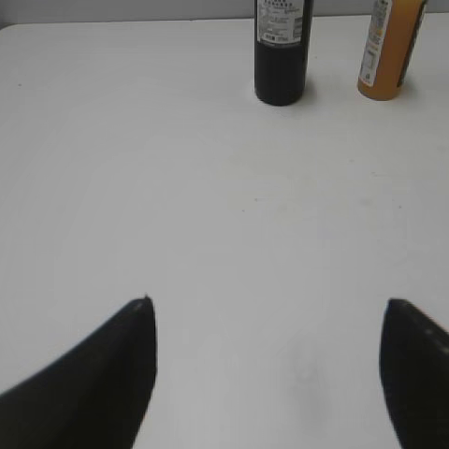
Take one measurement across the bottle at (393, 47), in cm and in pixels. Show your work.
Real size: about 4.7 cm
Edge pixels: (367, 42), (411, 52)
Size in the image = sqrt((411 - 367)^2 + (52 - 42)^2) = 45 px
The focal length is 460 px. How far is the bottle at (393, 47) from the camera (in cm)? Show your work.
Depth = focal length * real size / size in the image = 460 * 4.7 / 45 = 48.0 cm
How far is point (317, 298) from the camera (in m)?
0.354
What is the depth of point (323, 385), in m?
0.310
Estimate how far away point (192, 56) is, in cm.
58.4
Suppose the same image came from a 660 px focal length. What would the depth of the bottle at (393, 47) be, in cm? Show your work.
Depth = focal length * real size / size in the image = 660 * 4.7 / 45 = 68.9 cm
